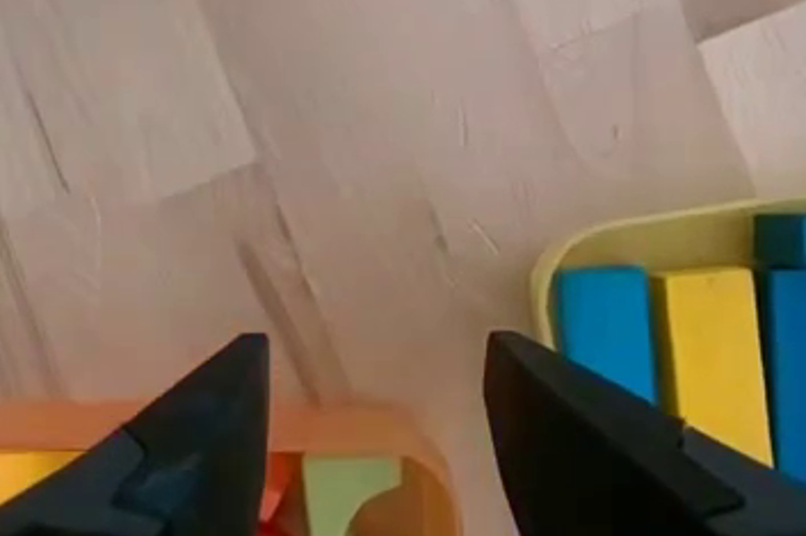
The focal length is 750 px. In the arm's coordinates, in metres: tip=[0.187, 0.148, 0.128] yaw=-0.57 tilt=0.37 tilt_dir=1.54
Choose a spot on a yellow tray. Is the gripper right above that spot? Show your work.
Yellow tray: pixel (692, 238)
Where the gripper would land: (430, 276)
Error right in the image: about 0.080 m
Error up in the image: about 0.014 m
Image right, in the arm's axes = (cos(yaw), sin(yaw)) = (cos(-0.57), sin(-0.57)) = (0.842, -0.540)
Image up, in the arm's axes = (-sin(yaw), cos(yaw)) = (0.540, 0.842)
Move = error right * image right + error up * image up = 0.080 * (0.842, -0.540) + 0.014 * (0.540, 0.842) = (0.075, -0.031) m
Goal = tip + move = (0.187, 0.148) + (0.075, -0.031) = (0.262, 0.117) m
Length of the move = sqrt(0.075^2 + (-0.031)^2) = 0.081 m
Lined up (within 0.02 m)? 0.081 >= 0.02, so no
